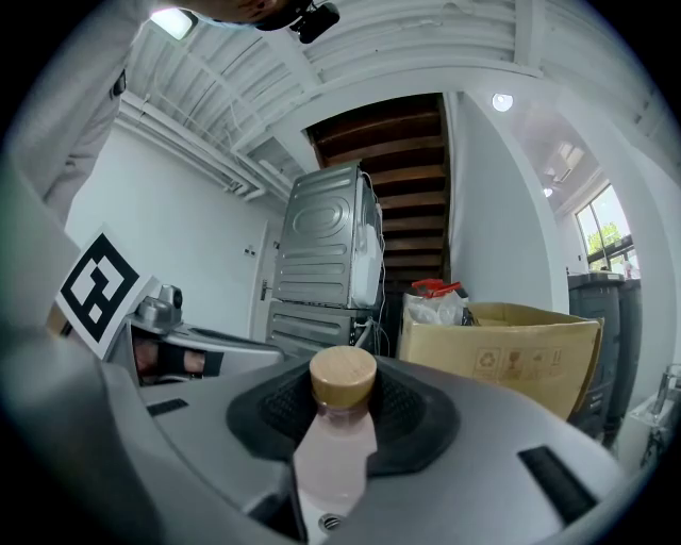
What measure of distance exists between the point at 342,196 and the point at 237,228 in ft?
6.220

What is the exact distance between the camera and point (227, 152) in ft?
4.410

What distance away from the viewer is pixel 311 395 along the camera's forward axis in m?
0.081

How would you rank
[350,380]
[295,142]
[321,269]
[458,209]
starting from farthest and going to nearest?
[458,209] > [295,142] > [321,269] > [350,380]

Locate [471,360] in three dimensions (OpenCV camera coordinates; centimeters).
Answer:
(25.4, 16.9, 24.7)

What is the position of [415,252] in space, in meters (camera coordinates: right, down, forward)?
(0.928, -0.292, 1.970)

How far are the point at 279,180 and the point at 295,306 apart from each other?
1.778 meters

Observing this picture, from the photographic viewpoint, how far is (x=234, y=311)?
1.946 meters

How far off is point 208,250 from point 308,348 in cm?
185.5

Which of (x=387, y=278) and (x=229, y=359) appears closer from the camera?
(x=229, y=359)

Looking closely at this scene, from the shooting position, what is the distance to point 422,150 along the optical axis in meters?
1.147

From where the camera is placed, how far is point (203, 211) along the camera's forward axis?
150.9 cm

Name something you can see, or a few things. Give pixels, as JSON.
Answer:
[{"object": "bottle", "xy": [332, 443]}]

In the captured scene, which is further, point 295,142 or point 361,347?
point 295,142

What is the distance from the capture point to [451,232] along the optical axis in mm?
1842

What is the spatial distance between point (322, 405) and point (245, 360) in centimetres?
7.7

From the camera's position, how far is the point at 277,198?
7.766ft

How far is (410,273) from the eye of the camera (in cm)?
221.2
